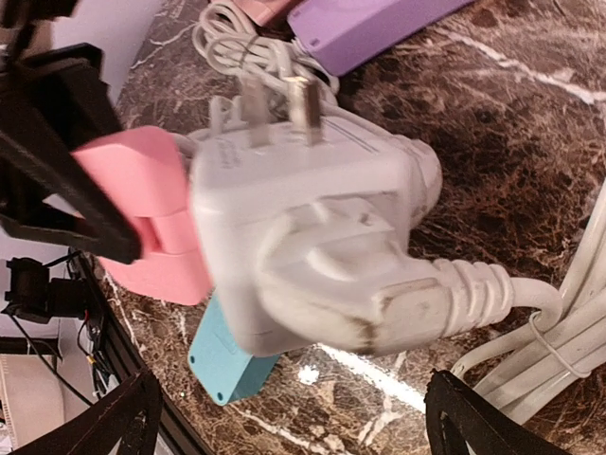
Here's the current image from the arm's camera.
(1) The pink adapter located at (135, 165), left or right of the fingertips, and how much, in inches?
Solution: 1.8 in left, roughly.
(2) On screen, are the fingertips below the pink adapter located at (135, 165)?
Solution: Yes.
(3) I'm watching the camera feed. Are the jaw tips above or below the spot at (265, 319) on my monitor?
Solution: In the photo, the jaw tips are below the spot at (265, 319).
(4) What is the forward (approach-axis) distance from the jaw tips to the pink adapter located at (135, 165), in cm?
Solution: Something like 2.2 cm.
